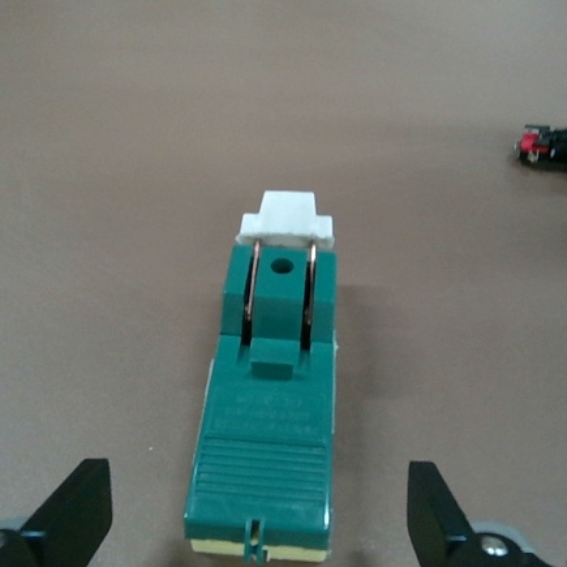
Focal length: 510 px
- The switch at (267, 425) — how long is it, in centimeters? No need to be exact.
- Around 14 cm.
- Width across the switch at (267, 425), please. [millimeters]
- Around 44 mm.
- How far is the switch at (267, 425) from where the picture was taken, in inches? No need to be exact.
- Around 6 in.
